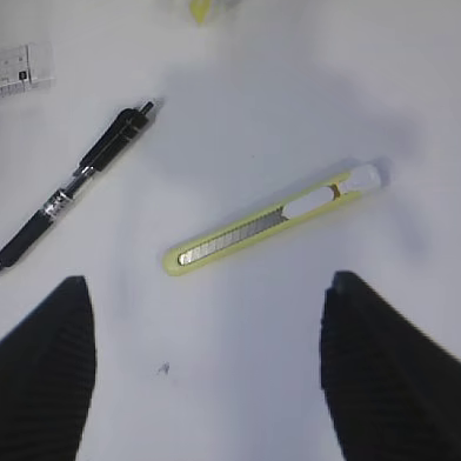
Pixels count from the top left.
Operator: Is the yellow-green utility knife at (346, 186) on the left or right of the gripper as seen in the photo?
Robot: For the yellow-green utility knife at (346, 186), it's right.
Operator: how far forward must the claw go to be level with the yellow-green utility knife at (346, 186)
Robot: Something like 16.6cm.
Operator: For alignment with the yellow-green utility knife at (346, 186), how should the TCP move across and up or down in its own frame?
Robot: The gripper should go 7.7cm right and 5.9cm down.
